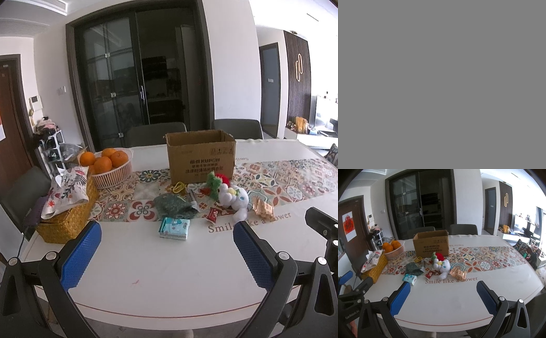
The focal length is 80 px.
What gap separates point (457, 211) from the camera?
4.630 ft

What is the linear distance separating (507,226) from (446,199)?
209.8 centimetres

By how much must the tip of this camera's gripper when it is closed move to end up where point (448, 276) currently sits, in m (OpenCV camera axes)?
(0.028, 0.060, 0.288)

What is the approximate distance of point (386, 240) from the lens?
157.9 centimetres

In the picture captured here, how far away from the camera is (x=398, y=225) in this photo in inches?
64.52

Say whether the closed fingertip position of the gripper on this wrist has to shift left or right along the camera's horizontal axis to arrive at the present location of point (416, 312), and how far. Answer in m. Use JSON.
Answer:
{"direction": "left", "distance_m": 0.114}

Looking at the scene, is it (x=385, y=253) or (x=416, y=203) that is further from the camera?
(x=416, y=203)

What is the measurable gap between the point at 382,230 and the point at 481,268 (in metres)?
2.265

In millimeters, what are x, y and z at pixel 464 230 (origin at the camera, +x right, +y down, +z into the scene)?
(264, -344, 916)

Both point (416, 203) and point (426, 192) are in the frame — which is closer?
point (416, 203)

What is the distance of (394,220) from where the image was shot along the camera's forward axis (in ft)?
5.050

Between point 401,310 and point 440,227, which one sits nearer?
point 401,310

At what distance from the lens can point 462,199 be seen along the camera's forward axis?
124.3cm

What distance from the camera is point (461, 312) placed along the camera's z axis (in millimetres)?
261

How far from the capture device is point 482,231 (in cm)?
320.9

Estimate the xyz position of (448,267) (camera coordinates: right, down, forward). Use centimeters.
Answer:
(2.5, 4.6, 41.1)

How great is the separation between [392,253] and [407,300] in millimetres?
423

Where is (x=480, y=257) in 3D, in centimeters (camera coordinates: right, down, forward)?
(26.5, -0.7, 53.0)

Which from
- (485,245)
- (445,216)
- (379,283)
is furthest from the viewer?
(445,216)

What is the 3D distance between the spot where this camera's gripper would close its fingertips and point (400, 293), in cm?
7.2

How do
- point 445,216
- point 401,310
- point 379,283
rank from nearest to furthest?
point 401,310, point 379,283, point 445,216

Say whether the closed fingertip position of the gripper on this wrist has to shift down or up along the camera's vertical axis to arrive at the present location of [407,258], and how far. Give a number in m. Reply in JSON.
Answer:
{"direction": "up", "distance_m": 0.037}

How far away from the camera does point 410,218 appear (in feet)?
5.153

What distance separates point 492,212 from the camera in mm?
2663

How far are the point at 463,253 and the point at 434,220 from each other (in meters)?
3.170

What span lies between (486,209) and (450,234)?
344.9 centimetres

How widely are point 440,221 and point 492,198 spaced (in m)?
2.668
